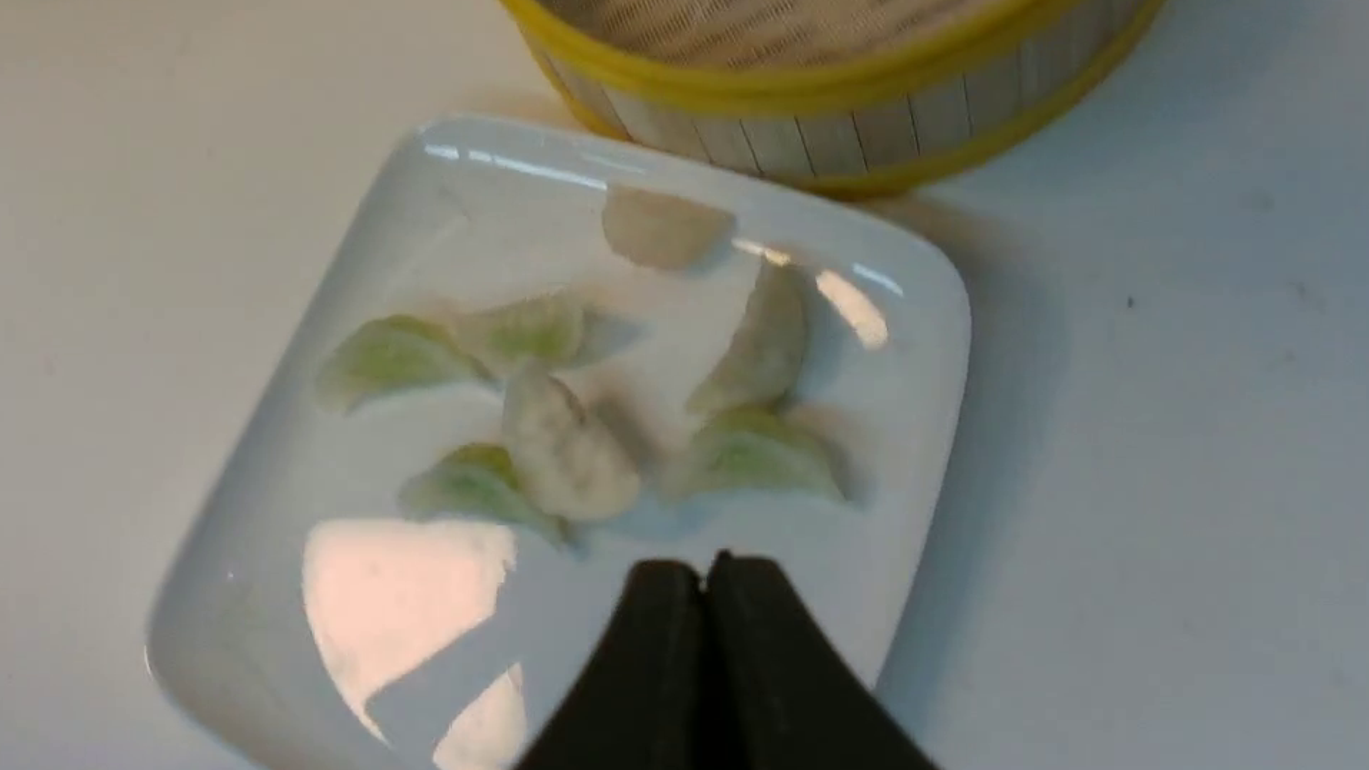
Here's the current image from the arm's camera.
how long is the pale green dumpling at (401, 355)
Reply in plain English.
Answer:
Roughly 5.0 cm.
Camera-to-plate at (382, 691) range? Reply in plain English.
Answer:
Its depth is about 43.1 cm.
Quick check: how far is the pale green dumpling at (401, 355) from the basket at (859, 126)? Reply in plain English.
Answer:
It comes to 18.0 cm.
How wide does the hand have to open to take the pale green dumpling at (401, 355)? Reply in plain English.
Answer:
2.7 cm wide.
